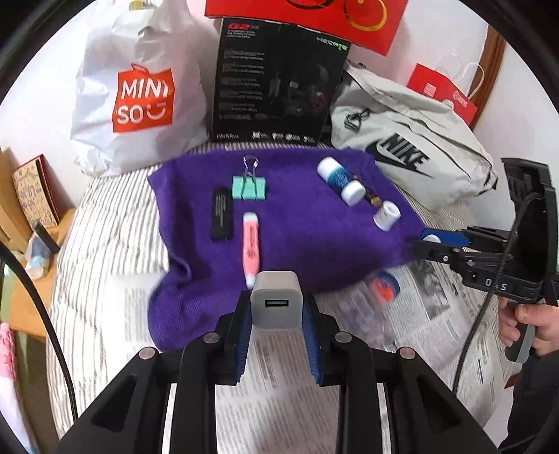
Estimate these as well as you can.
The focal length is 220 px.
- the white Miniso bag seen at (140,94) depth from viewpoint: 173 millimetres
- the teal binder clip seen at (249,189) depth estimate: 266 millimetres
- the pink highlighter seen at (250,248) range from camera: 215 millimetres
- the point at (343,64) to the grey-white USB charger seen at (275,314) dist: 389 millimetres
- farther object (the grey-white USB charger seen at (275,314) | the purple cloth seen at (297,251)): the purple cloth
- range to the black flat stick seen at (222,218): 232 millimetres
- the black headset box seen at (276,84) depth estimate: 278 millimetres
